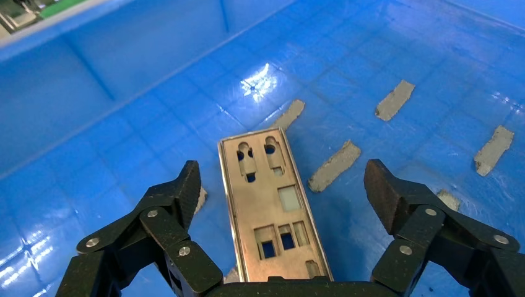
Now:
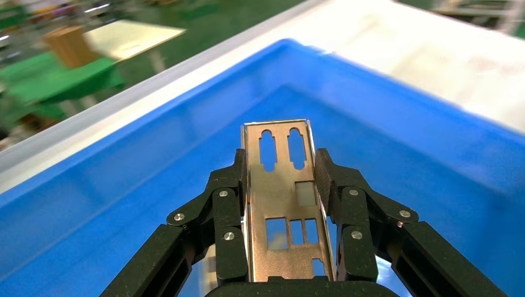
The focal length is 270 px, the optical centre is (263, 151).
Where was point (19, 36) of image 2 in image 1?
out of view
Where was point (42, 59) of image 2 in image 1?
out of view
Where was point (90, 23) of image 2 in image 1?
out of view
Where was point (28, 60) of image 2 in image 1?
out of view
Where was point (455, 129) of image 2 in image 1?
out of view
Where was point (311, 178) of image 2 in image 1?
moved
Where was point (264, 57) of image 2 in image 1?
out of view
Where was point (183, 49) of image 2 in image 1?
out of view
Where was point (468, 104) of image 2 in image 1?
out of view
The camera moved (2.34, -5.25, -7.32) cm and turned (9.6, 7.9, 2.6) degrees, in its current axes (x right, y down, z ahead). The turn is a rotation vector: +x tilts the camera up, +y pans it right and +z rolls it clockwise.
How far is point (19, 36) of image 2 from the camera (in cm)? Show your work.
Match in image 1: out of view, so can't triangulate
Depth ≈ 259.9 cm
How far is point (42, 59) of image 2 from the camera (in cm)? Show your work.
Match in image 1: out of view, so can't triangulate
Depth ≈ 178.4 cm
